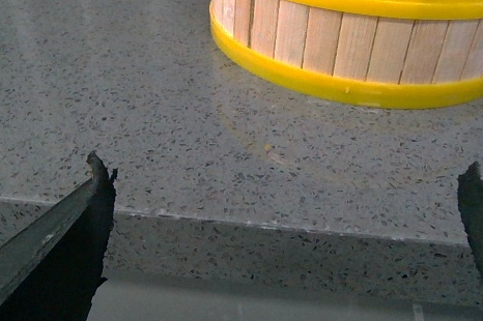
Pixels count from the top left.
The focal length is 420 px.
Teleop check — nudging the hand 4 inches forward, would it still be short of the yellow-rimmed wooden steamer basket seen at (343,39)? Answer: yep
Give the horizontal offset in the image from the fingertips to the yellow-rimmed wooden steamer basket seen at (343,39). Report lengths in inches. Use a full sentence. Answer: The off-center distance of the yellow-rimmed wooden steamer basket seen at (343,39) from the gripper centerline is 1.7 inches to the right.
